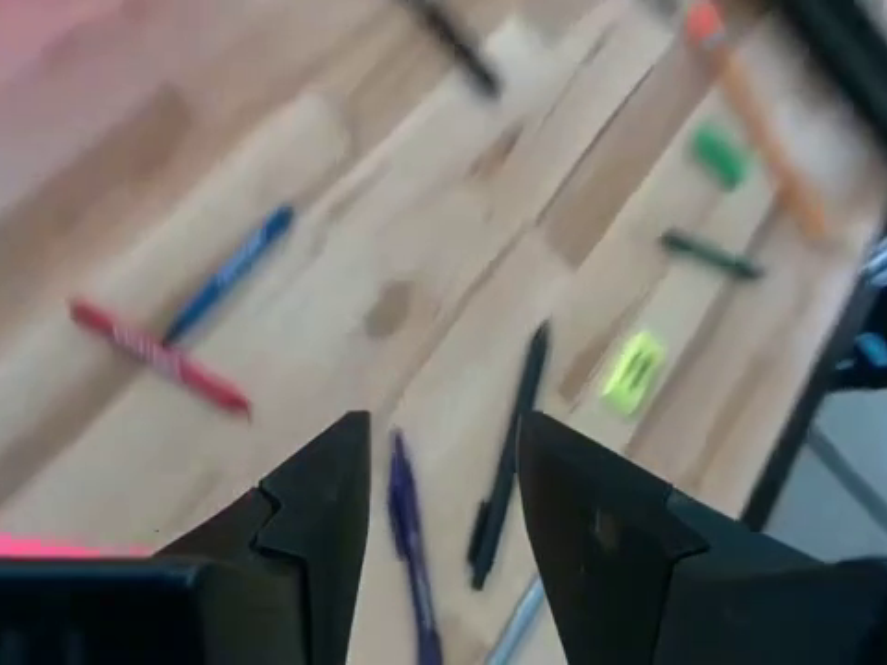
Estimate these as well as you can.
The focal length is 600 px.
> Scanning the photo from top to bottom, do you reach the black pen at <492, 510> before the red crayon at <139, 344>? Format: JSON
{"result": "no"}
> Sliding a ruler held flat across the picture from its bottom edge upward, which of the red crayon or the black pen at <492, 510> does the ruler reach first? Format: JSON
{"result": "the black pen"}
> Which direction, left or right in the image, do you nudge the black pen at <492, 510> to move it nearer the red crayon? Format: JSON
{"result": "left"}
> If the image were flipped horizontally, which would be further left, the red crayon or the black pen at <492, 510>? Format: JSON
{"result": "the black pen"}
